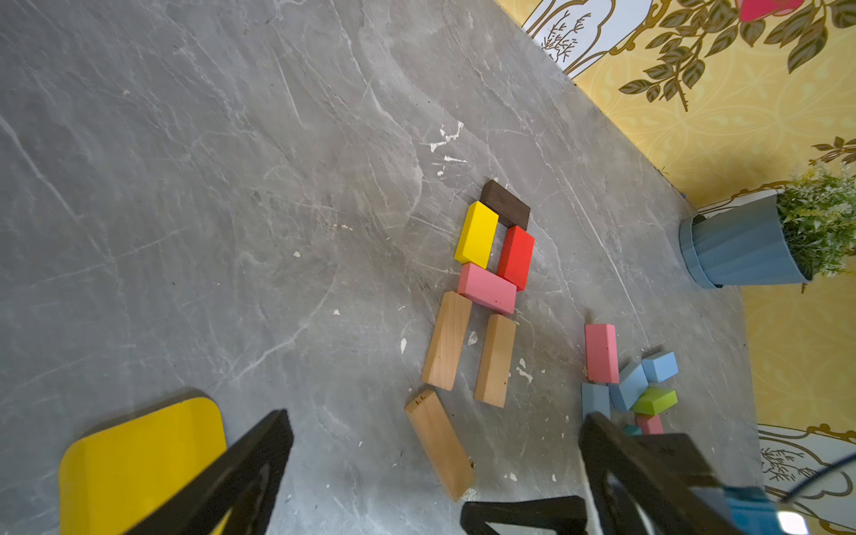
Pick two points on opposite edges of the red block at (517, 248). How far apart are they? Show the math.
Actual span ~ 5.8 cm
Opposite edges: (511, 281), (521, 228)
Span in pixels = sqrt((521 - 511)**2 + (281 - 228)**2) = 54 px
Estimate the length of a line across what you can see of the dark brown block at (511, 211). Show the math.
Actual span ~ 6.4 cm
Opposite edges: (482, 189), (527, 224)
Span in pixels = sqrt((527 - 482)**2 + (224 - 189)**2) = 57 px
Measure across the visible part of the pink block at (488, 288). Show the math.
Actual span ~ 3.3 cm
Opposite edges: (480, 305), (495, 274)
Span in pixels = sqrt((495 - 480)**2 + (305 - 274)**2) = 34 px
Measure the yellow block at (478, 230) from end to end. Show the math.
Actual span ~ 6.0 cm
Opposite edges: (470, 262), (485, 206)
Span in pixels = sqrt((485 - 470)**2 + (262 - 206)**2) = 58 px
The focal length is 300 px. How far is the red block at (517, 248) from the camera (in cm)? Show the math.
Distance from the camera = focal length * actual span / span in pixels = 300 * 5.8 / 54 = 32.2 cm
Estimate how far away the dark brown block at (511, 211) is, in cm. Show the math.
Distance from the camera = focal length * actual span / span in pixels = 300 * 6.4 / 57 = 33.7 cm
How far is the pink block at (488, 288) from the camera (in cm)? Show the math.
Distance from the camera = focal length * actual span / span in pixels = 300 * 3.3 / 34 = 29.1 cm
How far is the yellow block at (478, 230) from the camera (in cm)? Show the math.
Distance from the camera = focal length * actual span / span in pixels = 300 * 6.0 / 58 = 31.0 cm
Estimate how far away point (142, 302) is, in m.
0.175
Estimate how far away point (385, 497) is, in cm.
21.7
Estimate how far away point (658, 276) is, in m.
0.485
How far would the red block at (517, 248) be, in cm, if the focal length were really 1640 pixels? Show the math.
Distance from the camera = focal length * actual span / span in pixels = 1640 * 5.8 / 54 = 176.1 cm
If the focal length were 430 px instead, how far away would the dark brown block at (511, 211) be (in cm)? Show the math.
Distance from the camera = focal length * actual span / span in pixels = 430 * 6.4 / 57 = 48.3 cm
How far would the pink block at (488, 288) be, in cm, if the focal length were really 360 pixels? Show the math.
Distance from the camera = focal length * actual span / span in pixels = 360 * 3.3 / 34 = 34.9 cm
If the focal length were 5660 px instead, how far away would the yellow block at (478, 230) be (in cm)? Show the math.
Distance from the camera = focal length * actual span / span in pixels = 5660 * 6.0 / 58 = 585.5 cm
